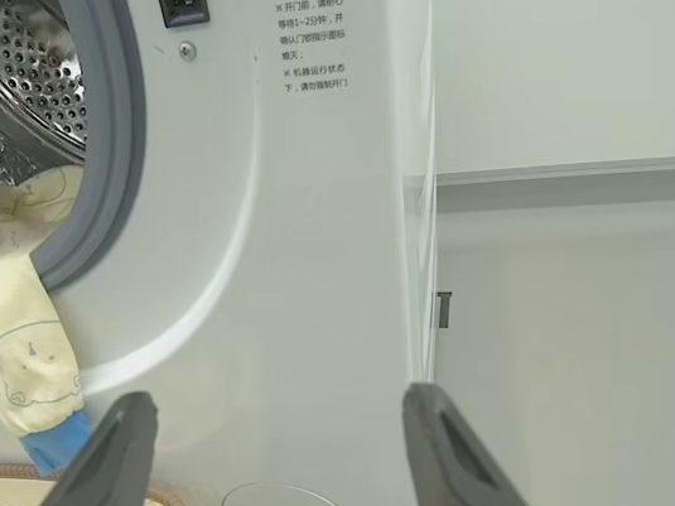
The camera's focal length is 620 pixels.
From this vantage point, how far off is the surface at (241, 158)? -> That's 32.9 centimeters.
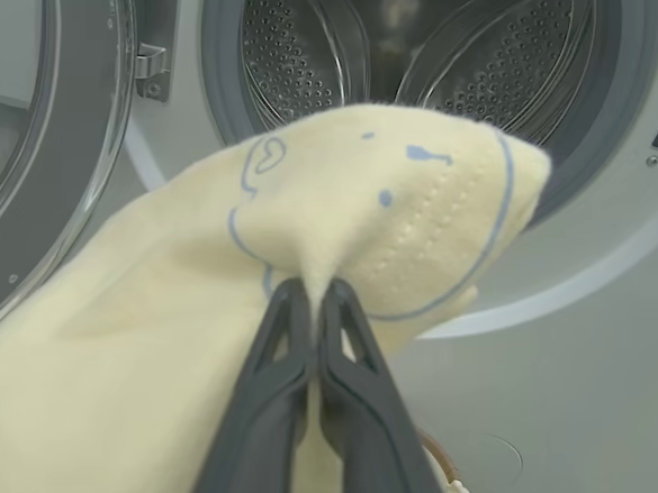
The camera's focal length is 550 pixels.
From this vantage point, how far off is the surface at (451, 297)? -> That's 11.8 centimeters.
